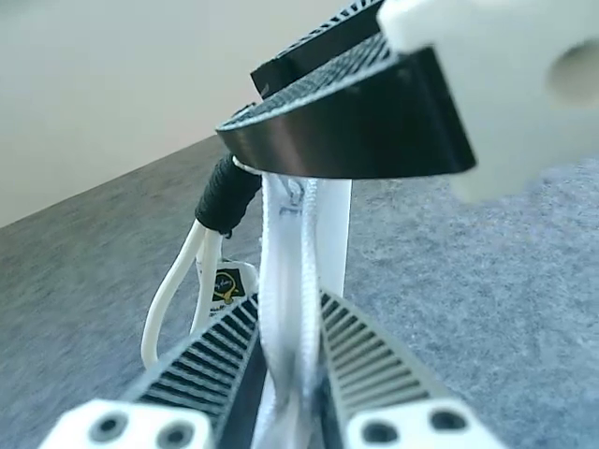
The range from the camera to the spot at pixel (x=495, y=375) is 273mm.
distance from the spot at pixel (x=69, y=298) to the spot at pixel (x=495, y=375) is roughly 365mm
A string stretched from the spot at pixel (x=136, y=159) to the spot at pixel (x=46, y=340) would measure 247mm.
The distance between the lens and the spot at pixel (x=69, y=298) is 399mm.
